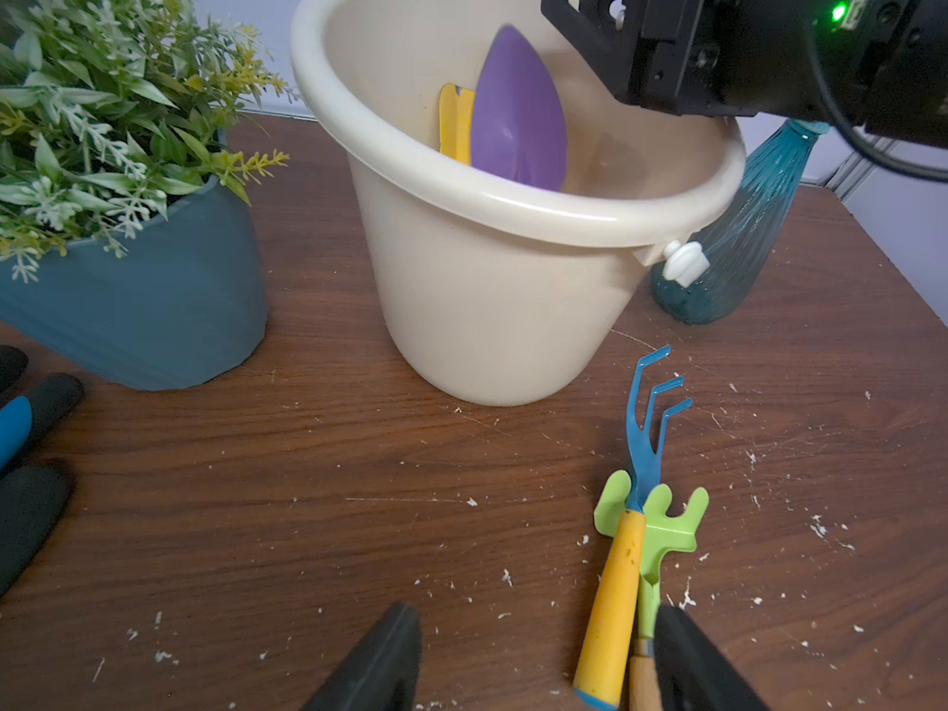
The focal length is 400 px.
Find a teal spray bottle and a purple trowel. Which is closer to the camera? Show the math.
Teal spray bottle: pixel (737, 229), depth ≈ 33.9 cm
Purple trowel: pixel (519, 122), depth ≈ 26.2 cm
Compare the depths: 26.2 < 33.9
Closer to the camera: purple trowel
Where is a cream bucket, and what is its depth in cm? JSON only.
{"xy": [516, 209], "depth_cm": 14.2}
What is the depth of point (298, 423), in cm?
26.4
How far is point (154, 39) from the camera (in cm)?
16.0
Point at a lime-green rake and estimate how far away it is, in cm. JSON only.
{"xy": [670, 523], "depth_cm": 27.2}
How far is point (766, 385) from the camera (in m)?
0.384
